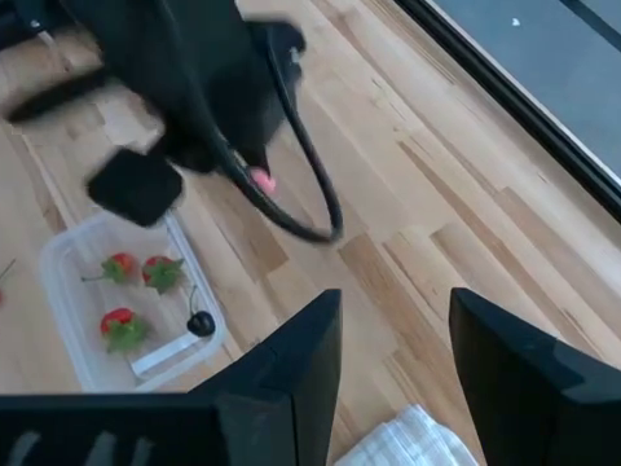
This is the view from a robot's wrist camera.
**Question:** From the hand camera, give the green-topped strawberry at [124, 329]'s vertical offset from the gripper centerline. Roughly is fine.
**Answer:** 16 cm down

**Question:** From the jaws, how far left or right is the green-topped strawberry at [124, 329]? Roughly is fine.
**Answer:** 23 cm left

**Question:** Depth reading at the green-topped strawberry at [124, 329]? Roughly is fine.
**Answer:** Approx. 39 cm

